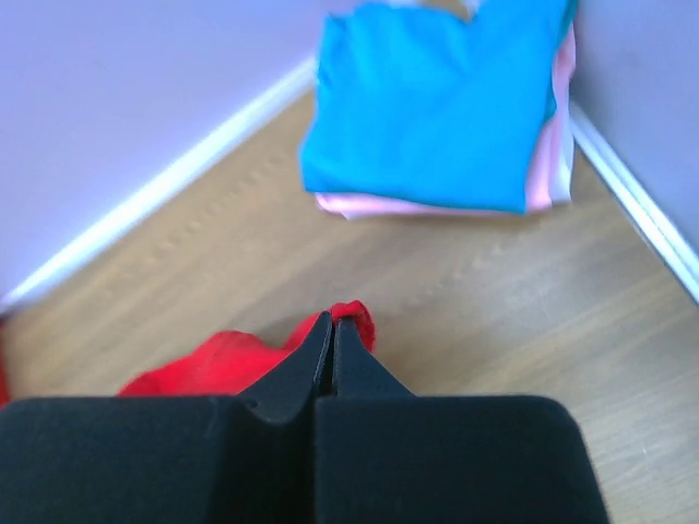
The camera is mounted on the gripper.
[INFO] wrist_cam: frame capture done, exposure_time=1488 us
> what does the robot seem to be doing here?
It seems to be handling and stacking folded cloth items.
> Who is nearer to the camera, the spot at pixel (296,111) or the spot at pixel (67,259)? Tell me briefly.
The closer one is the spot at pixel (296,111).
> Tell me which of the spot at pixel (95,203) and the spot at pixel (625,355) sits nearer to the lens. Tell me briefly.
The spot at pixel (625,355).
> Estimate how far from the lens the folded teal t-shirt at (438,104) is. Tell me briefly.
I'd estimate 384 millimeters.
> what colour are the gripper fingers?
The gripper fingers are black.
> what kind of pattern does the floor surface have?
wood grain
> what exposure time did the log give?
1488 us
